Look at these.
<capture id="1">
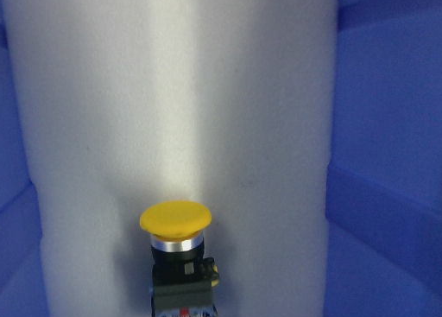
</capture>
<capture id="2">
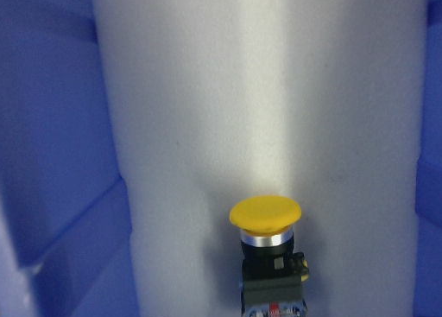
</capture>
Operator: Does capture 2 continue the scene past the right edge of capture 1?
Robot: no
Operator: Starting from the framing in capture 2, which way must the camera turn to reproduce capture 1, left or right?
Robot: right
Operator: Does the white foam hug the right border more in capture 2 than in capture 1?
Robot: yes
